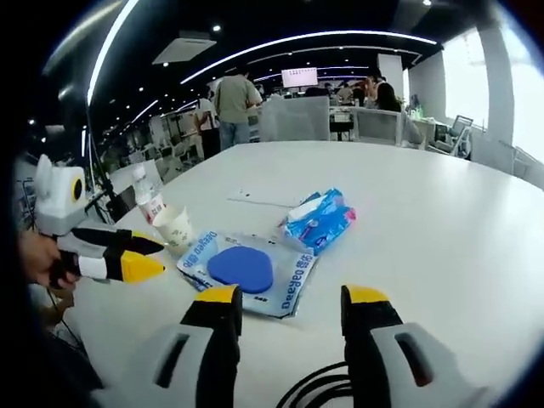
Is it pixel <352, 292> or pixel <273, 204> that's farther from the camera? Pixel <273, 204>
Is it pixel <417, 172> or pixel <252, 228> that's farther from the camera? Pixel <417, 172>
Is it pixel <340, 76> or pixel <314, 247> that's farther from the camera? Pixel <340, 76>
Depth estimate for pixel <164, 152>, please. 386.6 cm
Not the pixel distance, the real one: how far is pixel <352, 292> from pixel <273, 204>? 34.8 cm
